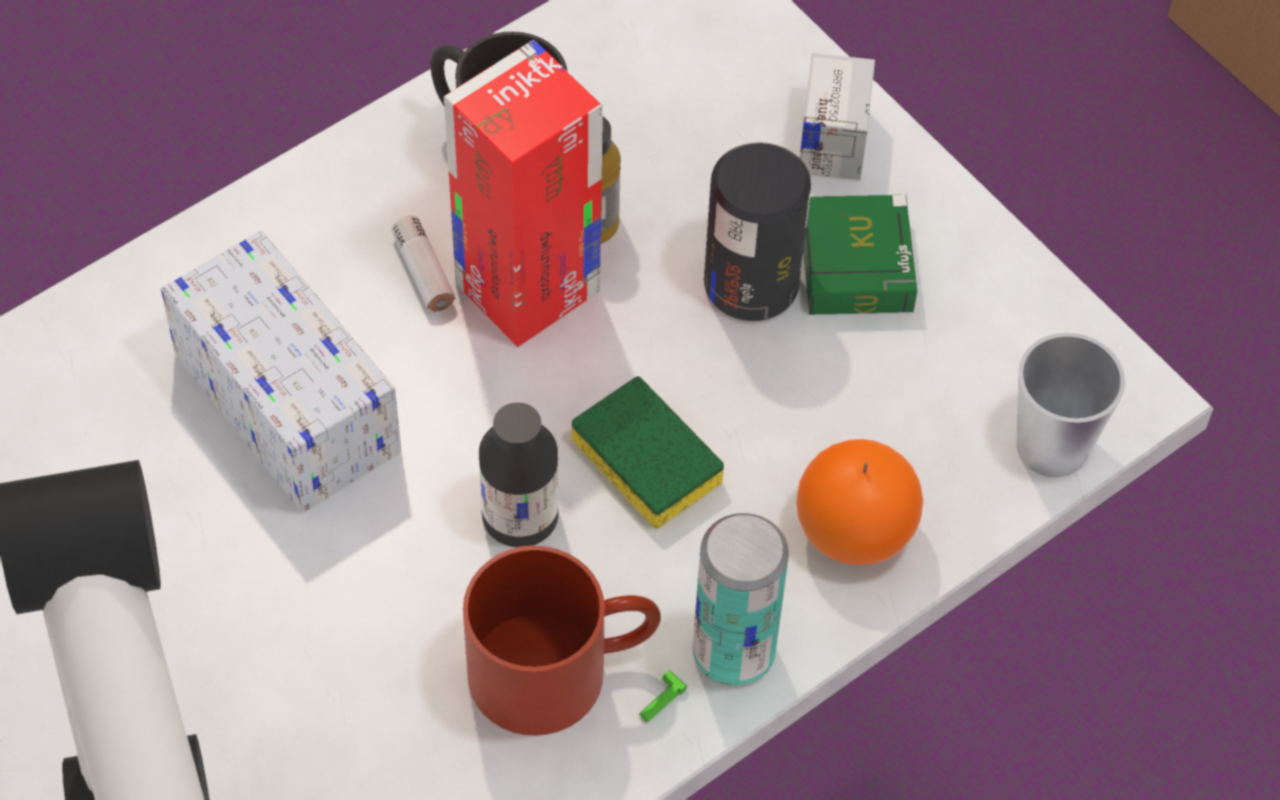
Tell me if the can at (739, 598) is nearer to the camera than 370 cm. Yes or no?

yes

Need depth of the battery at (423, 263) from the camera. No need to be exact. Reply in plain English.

Estimated at 190 cm.

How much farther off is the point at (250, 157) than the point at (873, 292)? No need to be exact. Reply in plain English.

123 cm behind.

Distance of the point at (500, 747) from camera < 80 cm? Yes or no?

no

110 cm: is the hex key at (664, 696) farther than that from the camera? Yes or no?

yes

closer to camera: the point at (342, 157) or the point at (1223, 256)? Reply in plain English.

Should be the point at (342, 157).

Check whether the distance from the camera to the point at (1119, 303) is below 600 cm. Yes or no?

yes

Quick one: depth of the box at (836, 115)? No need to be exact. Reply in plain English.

It's roughly 193 cm from the lens.

